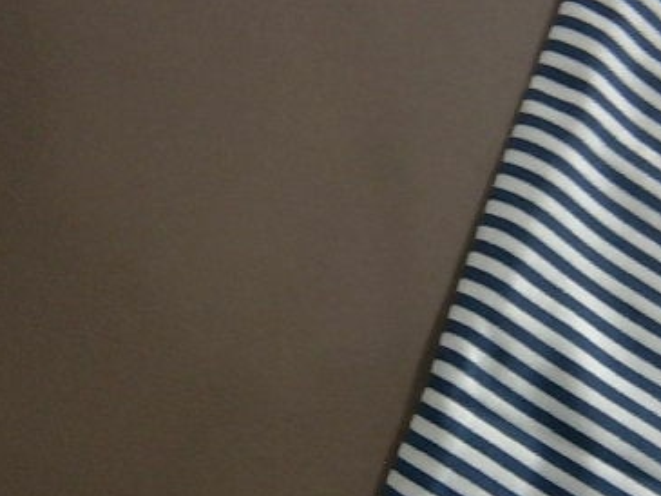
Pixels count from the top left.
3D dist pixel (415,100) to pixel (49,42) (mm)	79
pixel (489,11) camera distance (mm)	195
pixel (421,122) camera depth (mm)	191
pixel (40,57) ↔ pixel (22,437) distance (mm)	78
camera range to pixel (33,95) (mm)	179
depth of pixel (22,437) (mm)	171
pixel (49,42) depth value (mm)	180
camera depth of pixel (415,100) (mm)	191
